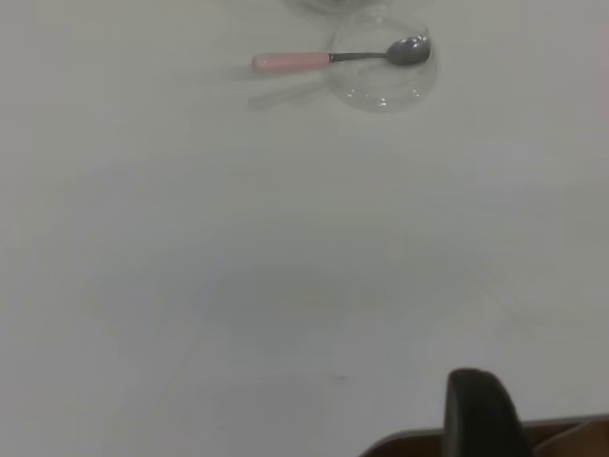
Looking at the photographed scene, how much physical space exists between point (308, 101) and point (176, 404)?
0.241m

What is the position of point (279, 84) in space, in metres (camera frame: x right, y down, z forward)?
(-0.019, -0.108, 0.571)

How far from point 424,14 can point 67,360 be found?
1.220 ft

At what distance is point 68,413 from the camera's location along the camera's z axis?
459 mm

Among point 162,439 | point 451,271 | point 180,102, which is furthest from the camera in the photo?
point 180,102

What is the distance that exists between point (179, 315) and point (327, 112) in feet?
0.615

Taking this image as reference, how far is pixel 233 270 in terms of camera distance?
19.79 inches

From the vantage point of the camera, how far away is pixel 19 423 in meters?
0.456

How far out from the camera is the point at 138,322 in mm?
486

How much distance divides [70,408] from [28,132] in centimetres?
20.5

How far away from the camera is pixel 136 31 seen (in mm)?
590

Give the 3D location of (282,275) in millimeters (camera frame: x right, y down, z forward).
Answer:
(-14, 31, 502)

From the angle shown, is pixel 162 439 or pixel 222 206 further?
pixel 222 206

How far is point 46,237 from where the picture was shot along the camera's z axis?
511 mm

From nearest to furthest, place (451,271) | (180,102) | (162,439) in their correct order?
(162,439)
(451,271)
(180,102)

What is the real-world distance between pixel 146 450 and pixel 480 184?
0.286 m

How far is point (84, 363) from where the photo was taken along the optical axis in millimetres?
473

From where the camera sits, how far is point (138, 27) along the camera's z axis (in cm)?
59.1

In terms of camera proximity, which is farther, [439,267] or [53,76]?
[53,76]

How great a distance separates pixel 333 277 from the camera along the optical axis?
0.502 meters

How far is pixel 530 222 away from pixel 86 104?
1.078 feet

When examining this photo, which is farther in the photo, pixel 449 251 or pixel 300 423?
pixel 449 251

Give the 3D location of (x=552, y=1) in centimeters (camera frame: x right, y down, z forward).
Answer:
(19.7, -18.0, 60.8)
